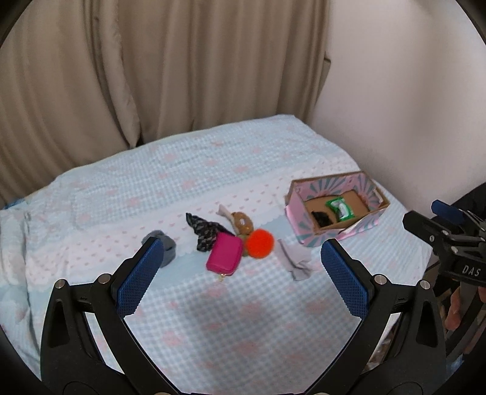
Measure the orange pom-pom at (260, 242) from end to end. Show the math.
True size ≈ 7.5 cm
Edge pixels: (250, 256), (269, 232)
Size in the image = sqrt((269 - 250)^2 + (256 - 232)^2) = 31 px
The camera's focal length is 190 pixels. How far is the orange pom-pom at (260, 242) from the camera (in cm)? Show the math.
Distance from the camera = focal length * true size / size in the image = 190 * 7.5 / 31 = 46.0 cm
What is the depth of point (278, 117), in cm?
94.3
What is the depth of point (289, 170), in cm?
70.1
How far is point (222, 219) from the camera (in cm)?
53.0
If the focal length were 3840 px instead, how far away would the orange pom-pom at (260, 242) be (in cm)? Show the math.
Distance from the camera = focal length * true size / size in the image = 3840 * 7.5 / 31 = 929.0 cm
